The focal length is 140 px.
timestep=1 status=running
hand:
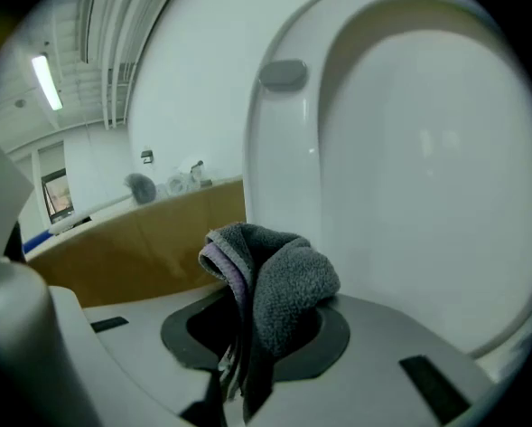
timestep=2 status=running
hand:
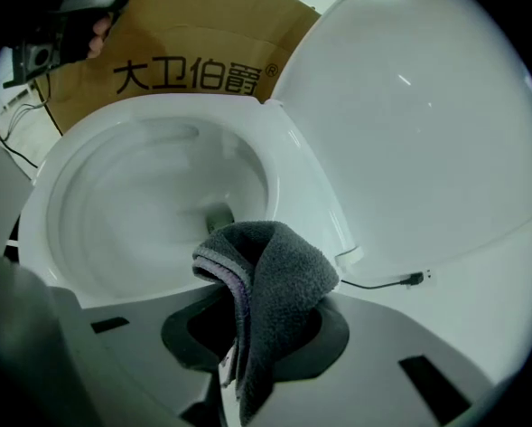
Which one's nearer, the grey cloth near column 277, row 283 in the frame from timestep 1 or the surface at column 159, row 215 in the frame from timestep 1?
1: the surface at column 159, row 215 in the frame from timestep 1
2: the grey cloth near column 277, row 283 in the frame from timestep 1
2
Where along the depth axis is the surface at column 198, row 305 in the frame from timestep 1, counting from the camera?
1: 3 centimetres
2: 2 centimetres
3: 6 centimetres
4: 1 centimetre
3
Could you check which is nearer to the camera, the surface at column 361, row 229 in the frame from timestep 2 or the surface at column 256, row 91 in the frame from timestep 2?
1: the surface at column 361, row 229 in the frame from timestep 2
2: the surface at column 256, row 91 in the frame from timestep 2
1
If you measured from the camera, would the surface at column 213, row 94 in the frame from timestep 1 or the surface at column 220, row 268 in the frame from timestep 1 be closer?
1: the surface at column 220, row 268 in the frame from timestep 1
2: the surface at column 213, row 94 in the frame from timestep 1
1
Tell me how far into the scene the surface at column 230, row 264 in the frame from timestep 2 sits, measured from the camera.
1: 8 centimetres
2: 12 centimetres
1
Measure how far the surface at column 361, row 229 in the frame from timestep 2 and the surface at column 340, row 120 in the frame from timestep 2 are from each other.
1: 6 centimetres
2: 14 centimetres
2
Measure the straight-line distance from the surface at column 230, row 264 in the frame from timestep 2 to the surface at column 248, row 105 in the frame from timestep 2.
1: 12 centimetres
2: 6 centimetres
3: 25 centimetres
3
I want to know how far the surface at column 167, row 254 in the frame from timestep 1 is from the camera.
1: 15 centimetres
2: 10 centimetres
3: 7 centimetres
1
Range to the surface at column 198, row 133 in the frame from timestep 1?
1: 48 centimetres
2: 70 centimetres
1
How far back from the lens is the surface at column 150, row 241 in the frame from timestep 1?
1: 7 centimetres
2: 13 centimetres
2
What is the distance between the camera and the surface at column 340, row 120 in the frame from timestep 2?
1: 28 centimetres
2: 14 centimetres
2
